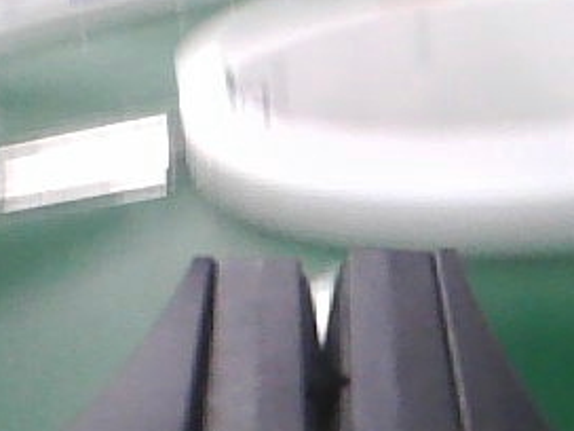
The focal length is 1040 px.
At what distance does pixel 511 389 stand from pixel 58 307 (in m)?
0.555

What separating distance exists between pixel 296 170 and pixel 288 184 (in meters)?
0.013

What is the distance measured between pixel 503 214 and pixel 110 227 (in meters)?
0.275

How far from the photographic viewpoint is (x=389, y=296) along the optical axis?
113 millimetres

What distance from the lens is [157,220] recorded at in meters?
0.735

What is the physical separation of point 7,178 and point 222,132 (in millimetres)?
212

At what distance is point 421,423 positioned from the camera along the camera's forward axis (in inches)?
3.77

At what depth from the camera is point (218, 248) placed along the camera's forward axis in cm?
67.8

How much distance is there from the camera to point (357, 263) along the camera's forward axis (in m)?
0.119

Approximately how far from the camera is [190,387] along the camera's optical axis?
0.100m

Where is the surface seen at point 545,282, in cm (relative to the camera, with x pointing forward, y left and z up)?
(57.1, -14.0, -3.6)

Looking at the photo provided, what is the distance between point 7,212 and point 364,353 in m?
0.728

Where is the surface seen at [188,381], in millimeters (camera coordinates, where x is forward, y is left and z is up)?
(101, 9, -15)

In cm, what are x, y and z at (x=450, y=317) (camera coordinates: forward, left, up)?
(11.0, -1.7, -1.0)

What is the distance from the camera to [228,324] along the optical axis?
11.0cm

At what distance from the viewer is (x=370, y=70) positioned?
1164 millimetres

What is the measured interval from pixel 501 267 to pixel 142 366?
0.509 m

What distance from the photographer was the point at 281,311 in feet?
0.366
